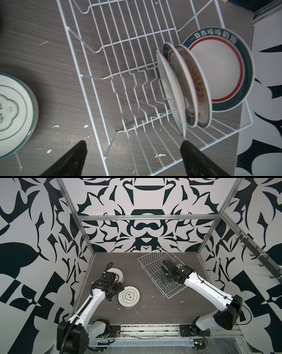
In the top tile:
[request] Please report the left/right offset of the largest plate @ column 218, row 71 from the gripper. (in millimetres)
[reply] 159 mm to the right.
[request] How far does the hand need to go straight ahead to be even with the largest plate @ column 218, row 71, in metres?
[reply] 0.124 m.
